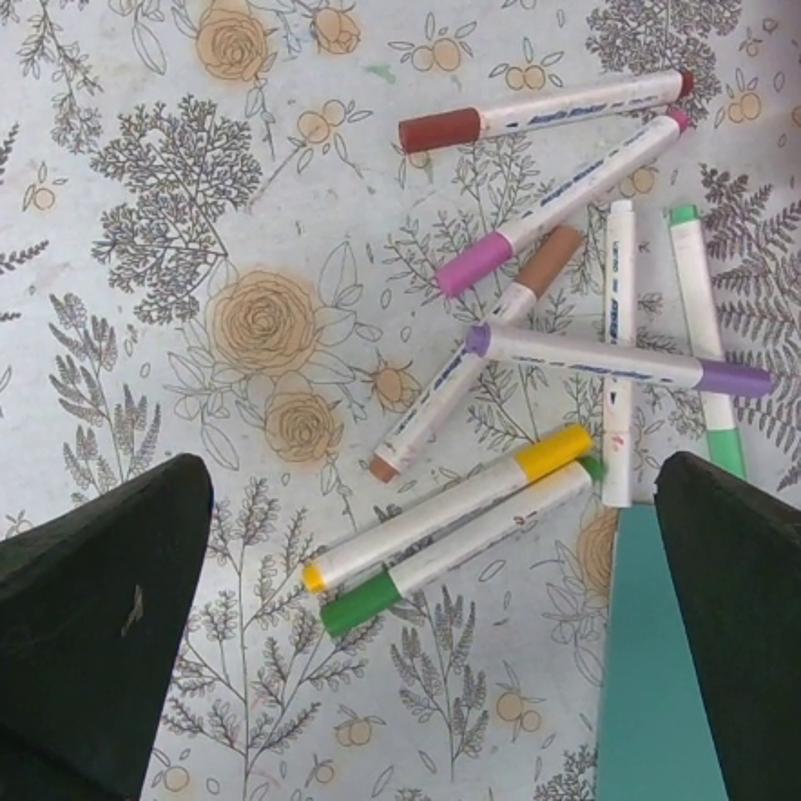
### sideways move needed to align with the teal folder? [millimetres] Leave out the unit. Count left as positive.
-90

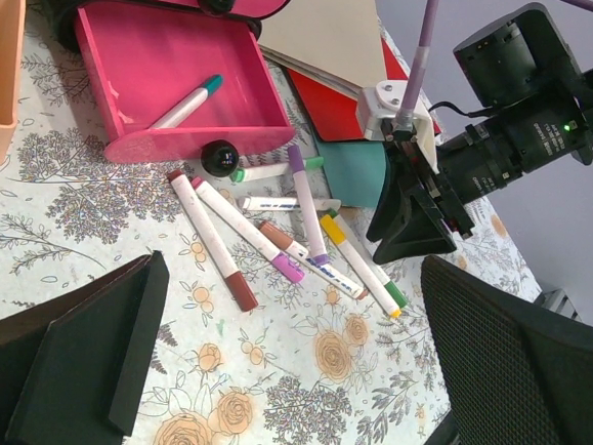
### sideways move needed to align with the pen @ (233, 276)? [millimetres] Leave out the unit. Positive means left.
+46

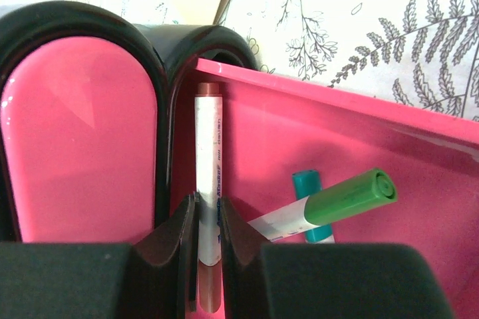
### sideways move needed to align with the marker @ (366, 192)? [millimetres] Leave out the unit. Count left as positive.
-50

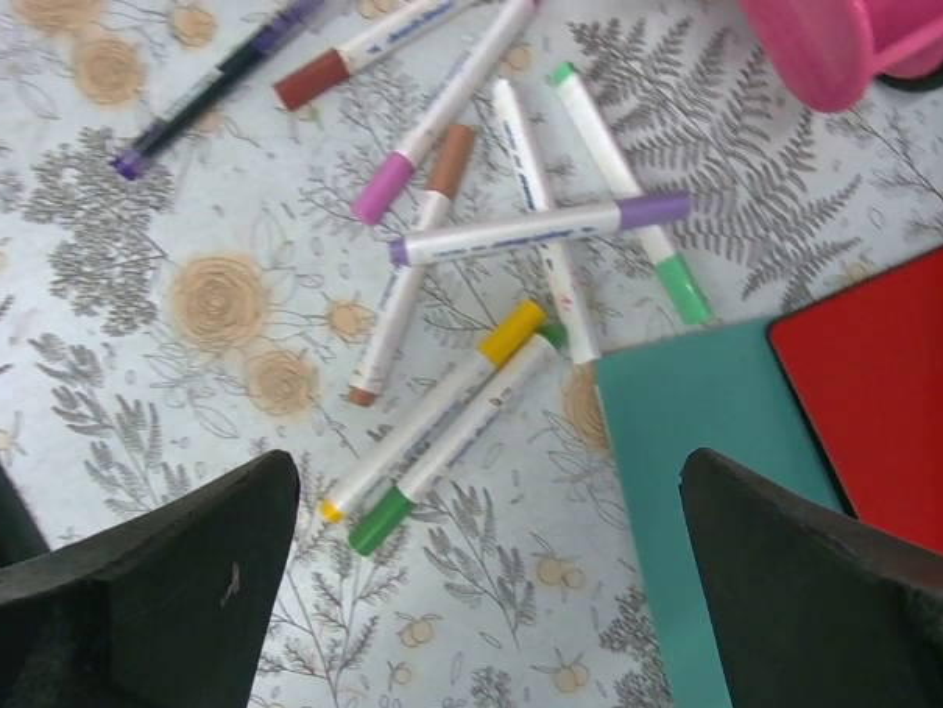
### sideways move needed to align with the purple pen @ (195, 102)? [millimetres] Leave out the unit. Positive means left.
+120

